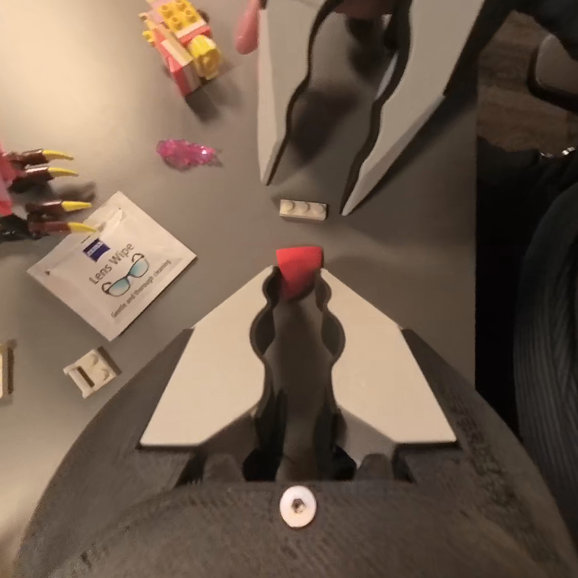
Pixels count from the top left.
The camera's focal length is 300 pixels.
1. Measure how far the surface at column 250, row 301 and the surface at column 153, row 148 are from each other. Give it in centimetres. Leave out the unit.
10.9
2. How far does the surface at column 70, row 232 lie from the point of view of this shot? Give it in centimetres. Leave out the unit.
14.9
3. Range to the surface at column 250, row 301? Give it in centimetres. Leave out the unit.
10.9
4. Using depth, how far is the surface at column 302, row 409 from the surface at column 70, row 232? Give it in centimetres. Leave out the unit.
14.0
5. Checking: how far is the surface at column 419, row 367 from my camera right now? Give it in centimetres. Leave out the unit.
8.0
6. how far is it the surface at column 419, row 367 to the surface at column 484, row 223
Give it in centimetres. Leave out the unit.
22.9
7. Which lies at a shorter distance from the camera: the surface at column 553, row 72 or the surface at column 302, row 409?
surface at column 302, row 409
